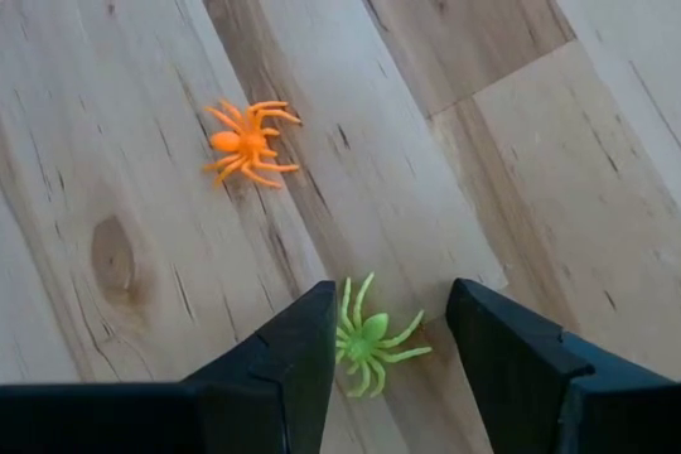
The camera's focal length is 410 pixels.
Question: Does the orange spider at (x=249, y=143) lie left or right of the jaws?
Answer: left

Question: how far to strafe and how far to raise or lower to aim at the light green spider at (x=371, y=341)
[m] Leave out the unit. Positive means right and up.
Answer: -0.009, -0.002

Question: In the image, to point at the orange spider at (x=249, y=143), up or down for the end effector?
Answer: up

